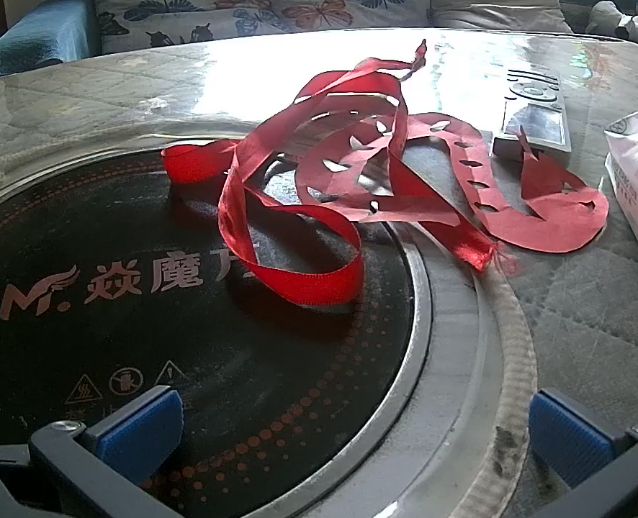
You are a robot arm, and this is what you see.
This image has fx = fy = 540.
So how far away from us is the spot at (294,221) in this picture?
~9.2 inches.
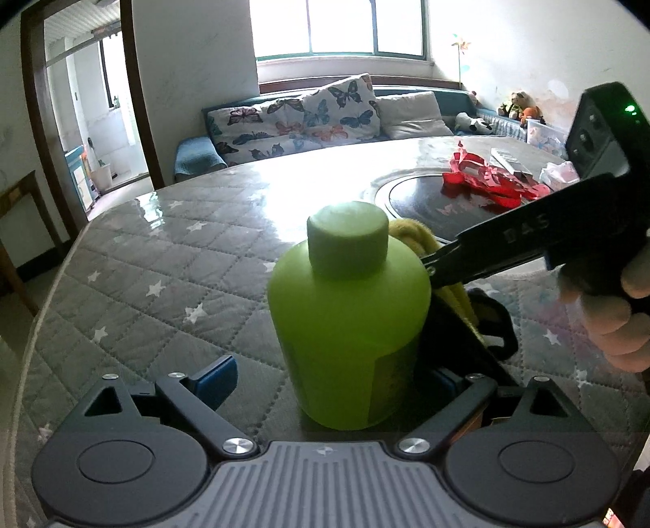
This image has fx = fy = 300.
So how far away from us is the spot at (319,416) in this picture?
~6.0 inches.
